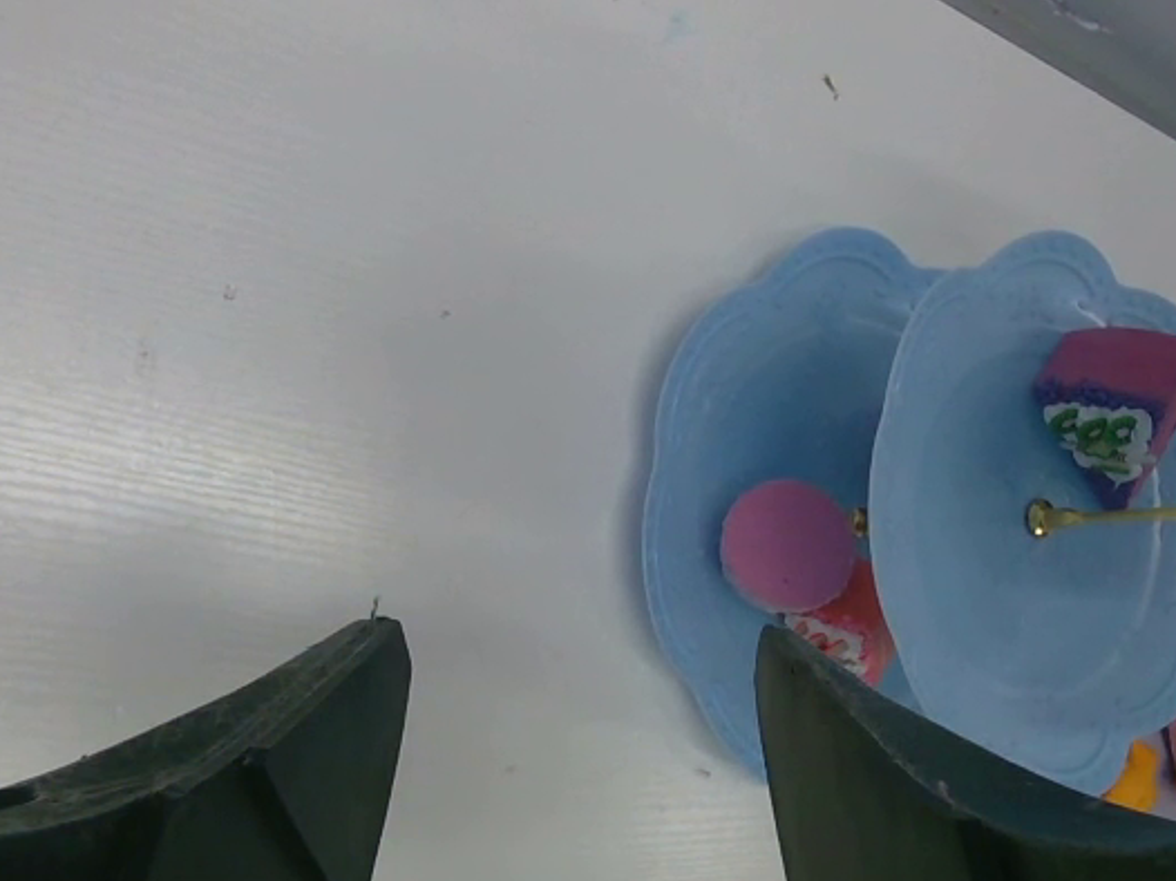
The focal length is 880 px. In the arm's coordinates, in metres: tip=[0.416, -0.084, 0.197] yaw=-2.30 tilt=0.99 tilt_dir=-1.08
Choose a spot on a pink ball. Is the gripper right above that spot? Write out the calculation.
Pink ball: pixel (788, 540)
Where the gripper would land: (362, 593)
Gap right in the image ≈ 0.163 m
Gap up in the image ≈ 0.021 m
Image right, in the arm's axes = (cos(yaw), sin(yaw)) = (cos(-2.30), sin(-2.30)) = (-0.666, -0.746)
Image up, in the arm's axes = (-sin(yaw), cos(yaw)) = (0.746, -0.666)
Move = gap right × image right + gap up × image up = 0.163 × (-0.666, -0.746) + 0.021 × (0.746, -0.666) = (-0.093, -0.136) m
New position = tip + move = (0.416, -0.084) + (-0.093, -0.136) = (0.323, -0.220) m
Distance to move = √((-0.093)² + (-0.136)²) = 0.165 m
Lined up (within 0.02 m)? 0.165 ≥ 0.02, so no
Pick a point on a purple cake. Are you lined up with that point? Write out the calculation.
Purple cake: pixel (1116, 387)
Where the gripper would land: (362, 593)
Gap right in the image ≈ 0.230 m
Gap up in the image ≈ 0.073 m
Image right, in the arm's axes = (cos(yaw), sin(yaw)) = (cos(-2.30), sin(-2.30)) = (-0.666, -0.746)
Image up, in the arm's axes = (-sin(yaw), cos(yaw)) = (0.746, -0.666)
Move = gap right × image right + gap up × image up = 0.230 × (-0.666, -0.746) + 0.073 × (0.746, -0.666) = (-0.099, -0.220) m
New position = tip + move = (0.416, -0.084) + (-0.099, -0.220) = (0.317, -0.304) m
Distance to move = √((-0.099)² + (-0.220)²) = 0.241 m
Lined up (within 0.02 m)? 0.241 ≥ 0.02, so no
